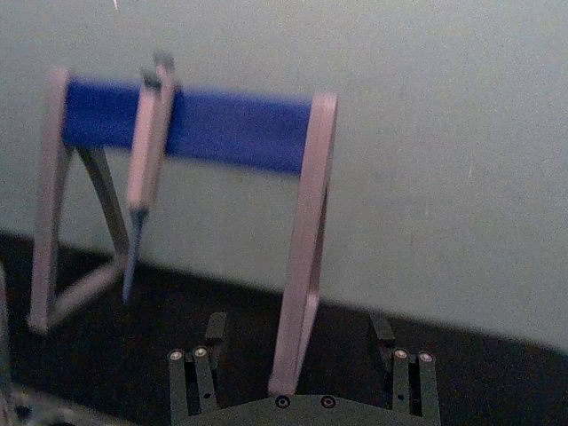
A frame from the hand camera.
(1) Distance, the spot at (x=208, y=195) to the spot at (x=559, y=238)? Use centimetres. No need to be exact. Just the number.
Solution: 44
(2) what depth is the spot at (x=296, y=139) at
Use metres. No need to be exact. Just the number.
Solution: 0.31
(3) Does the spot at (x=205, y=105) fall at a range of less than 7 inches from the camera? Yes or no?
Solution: No.
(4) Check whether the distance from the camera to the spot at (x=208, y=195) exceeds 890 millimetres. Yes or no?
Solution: No.
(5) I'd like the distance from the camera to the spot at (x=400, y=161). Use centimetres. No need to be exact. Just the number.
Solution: 42
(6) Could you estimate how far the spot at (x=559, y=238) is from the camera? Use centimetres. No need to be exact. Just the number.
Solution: 41
